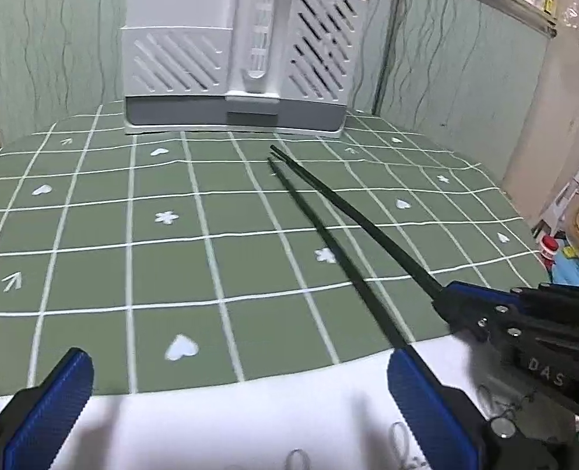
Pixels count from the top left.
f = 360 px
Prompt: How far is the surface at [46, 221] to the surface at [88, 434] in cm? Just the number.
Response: 15.7

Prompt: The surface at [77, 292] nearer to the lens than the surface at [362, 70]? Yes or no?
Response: yes

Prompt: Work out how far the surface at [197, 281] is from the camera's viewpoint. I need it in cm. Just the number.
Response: 19.1

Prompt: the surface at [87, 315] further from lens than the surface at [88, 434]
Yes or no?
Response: yes

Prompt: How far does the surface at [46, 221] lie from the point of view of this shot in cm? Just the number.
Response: 20.4

